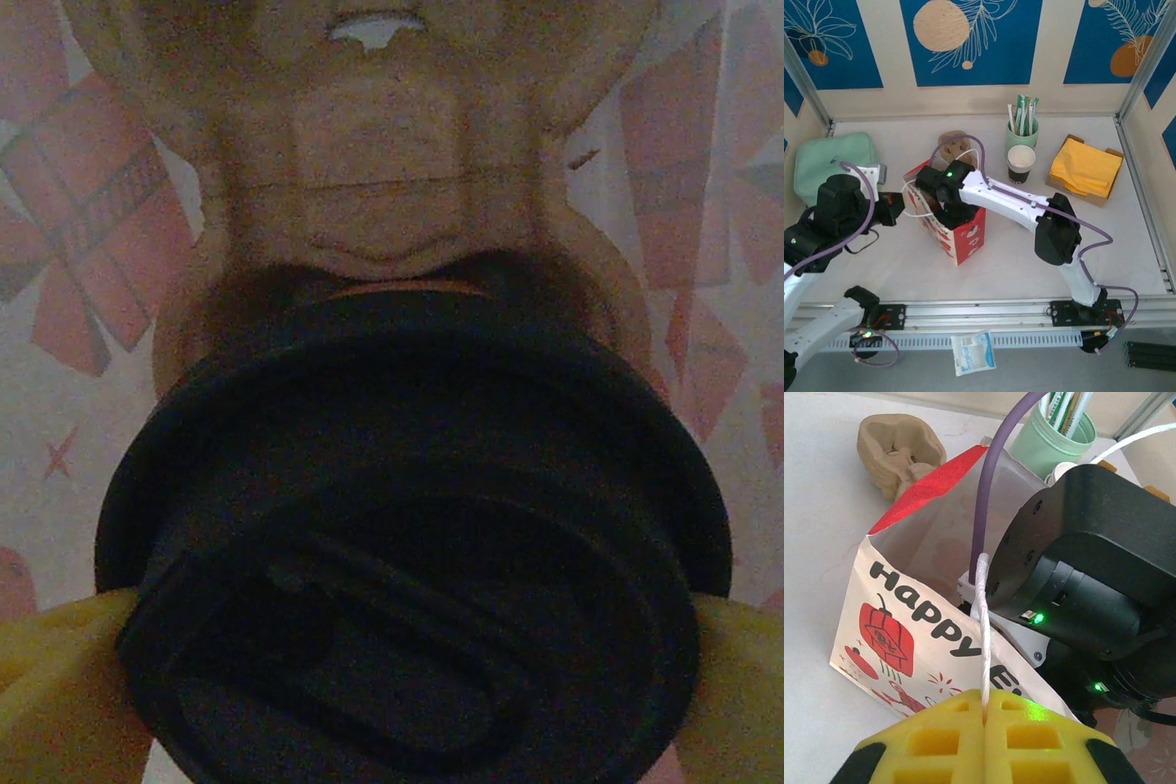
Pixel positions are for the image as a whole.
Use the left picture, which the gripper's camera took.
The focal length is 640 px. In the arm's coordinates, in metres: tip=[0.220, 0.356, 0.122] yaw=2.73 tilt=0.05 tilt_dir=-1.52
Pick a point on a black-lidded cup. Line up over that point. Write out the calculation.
Black-lidded cup: at (409, 539)
Where the gripper would land: (414, 621)
Offset right in the picture ~ 0.000 m
Offset up in the picture ~ 0.027 m
Picture right, in the arm's axes = (cos(yaw), sin(yaw)) = (cos(2.73), sin(2.73)) = (-0.916, 0.400)
Picture up, in the arm's axes = (-sin(yaw), cos(yaw)) = (-0.400, -0.916)
Move = offset right * picture right + offset up * picture up = 0.000 * (-0.916, 0.400) + 0.027 * (-0.400, -0.916) = (-0.011, -0.025) m
Target = tip + move = (0.220, 0.356) + (-0.011, -0.025) = (0.209, 0.331) m
Length of the move = sqrt((-0.011)**2 + (-0.025)**2) = 0.027 m
Already lined up (within 0.02 m)? 0.027 >= 0.02, so no
